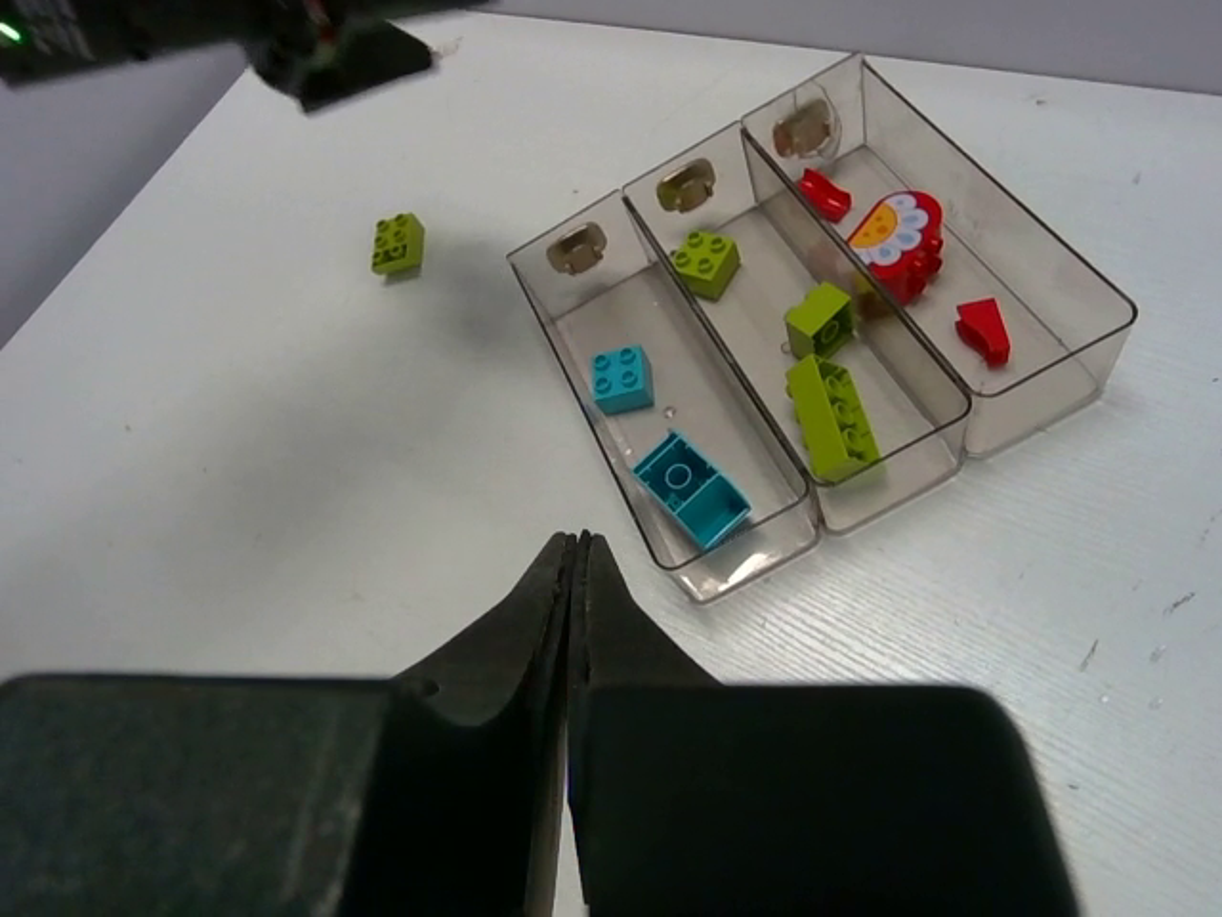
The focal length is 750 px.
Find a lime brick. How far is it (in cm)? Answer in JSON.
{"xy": [707, 262], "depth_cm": 45.2}
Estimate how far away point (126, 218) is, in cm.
75.5
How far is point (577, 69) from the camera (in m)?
0.614
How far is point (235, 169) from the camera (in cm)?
72.5
